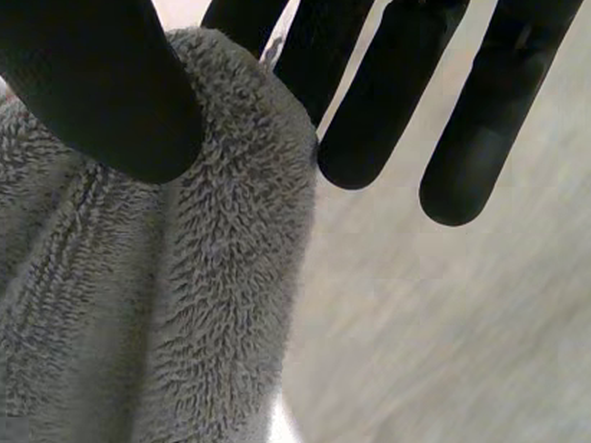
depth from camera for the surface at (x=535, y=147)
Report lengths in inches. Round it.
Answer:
27 inches.
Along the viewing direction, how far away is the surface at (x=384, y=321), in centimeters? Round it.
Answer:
72 centimeters.
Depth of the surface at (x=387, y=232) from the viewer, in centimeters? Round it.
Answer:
75 centimeters.
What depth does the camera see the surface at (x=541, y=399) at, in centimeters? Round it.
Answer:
60 centimeters.
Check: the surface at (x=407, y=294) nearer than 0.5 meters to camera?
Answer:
No.
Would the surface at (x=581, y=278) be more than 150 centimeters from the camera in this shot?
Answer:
No.
